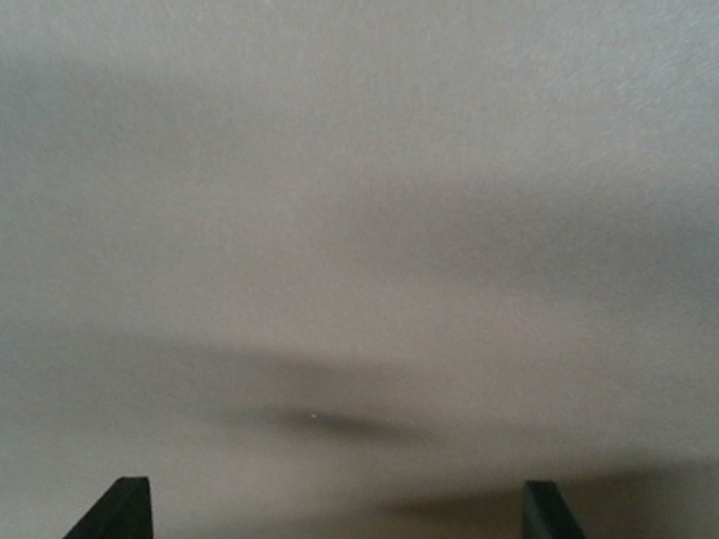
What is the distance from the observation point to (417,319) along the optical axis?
19.8cm

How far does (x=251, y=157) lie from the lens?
18.3 centimetres

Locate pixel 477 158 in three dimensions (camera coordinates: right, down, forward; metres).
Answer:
(0.035, -0.032, 0.184)

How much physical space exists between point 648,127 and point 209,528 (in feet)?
0.636

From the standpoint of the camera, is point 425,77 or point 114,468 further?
point 114,468

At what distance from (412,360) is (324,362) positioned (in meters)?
0.028

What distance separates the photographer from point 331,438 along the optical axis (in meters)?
0.210

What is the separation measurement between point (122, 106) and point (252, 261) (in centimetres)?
5.7

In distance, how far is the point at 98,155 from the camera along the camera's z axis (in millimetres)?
183

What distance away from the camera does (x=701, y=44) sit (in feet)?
0.573

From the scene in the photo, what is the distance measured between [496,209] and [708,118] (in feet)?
0.218

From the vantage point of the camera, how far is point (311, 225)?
18.9cm

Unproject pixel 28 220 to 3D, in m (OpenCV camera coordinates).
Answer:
(-0.098, -0.014, 0.188)

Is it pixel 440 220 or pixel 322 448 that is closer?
pixel 440 220

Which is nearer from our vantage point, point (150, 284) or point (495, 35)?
point (495, 35)

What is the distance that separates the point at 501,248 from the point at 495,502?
3.61 inches

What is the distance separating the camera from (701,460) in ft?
0.700

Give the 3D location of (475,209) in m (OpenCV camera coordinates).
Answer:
(0.035, -0.018, 0.188)

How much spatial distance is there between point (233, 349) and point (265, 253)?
33mm

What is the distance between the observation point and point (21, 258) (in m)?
0.192

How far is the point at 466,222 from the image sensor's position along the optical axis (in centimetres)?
18.9
